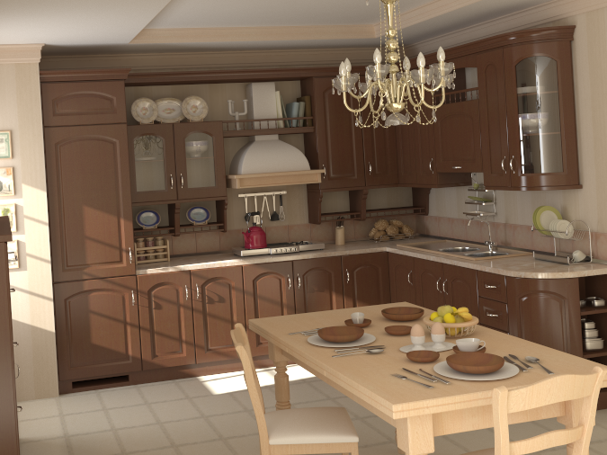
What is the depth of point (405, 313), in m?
3.88
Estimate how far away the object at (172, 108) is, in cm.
638.0
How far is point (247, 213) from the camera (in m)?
6.63
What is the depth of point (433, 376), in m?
2.89
